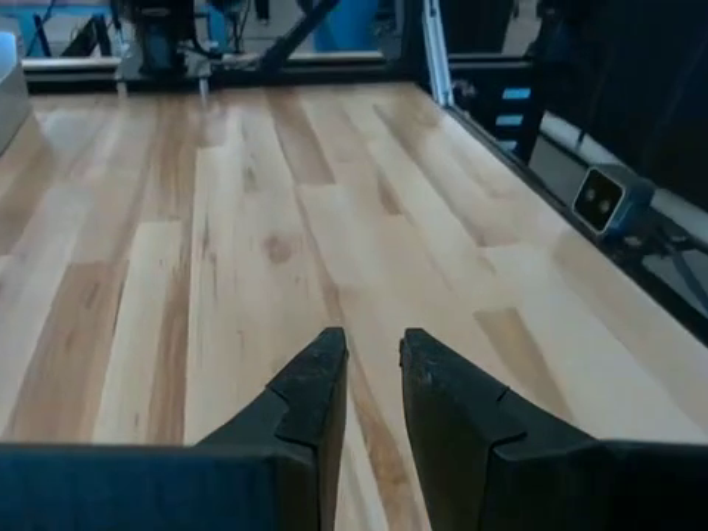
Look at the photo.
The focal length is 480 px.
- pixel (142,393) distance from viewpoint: 25.3 cm
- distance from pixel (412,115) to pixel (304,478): 62.3 cm
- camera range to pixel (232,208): 41.0 cm
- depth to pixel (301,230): 38.9 cm
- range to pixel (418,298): 33.1 cm
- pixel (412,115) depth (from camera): 62.0 cm
